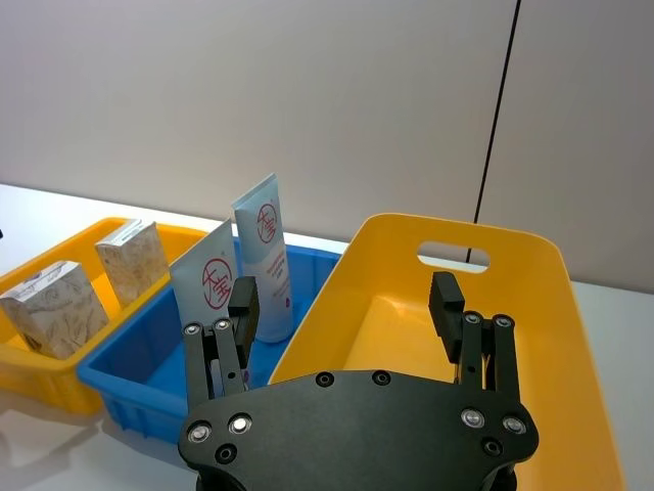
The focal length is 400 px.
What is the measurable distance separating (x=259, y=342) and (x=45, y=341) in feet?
0.629

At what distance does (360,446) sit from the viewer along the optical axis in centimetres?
10.3

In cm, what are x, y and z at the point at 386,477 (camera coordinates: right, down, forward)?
(1.4, 5.6, 9.6)

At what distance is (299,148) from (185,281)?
1.119 feet

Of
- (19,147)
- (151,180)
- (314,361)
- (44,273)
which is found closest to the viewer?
(314,361)

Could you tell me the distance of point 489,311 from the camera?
435mm

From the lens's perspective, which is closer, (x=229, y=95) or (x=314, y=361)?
(x=314, y=361)

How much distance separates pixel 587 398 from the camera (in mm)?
240

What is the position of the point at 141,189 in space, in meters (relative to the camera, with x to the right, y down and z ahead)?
(-0.331, -0.095, 0.707)

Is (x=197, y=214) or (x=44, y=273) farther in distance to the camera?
(x=197, y=214)

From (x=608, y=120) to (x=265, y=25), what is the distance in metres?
0.402

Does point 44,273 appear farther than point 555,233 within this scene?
No

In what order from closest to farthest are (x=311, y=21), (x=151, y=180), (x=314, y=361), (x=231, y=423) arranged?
(x=231, y=423)
(x=314, y=361)
(x=311, y=21)
(x=151, y=180)

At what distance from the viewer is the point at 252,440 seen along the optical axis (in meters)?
0.106

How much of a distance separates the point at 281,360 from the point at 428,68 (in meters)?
0.363

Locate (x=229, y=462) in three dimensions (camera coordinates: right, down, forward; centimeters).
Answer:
(-2.5, 5.6, 10.2)

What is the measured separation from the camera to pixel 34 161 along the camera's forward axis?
75.9 centimetres

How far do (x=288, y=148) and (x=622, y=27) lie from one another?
391 mm

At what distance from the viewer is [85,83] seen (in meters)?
0.626

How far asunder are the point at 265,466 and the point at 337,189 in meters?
0.492

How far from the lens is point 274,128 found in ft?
1.825

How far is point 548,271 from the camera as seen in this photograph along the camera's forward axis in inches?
14.22

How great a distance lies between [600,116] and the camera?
418mm
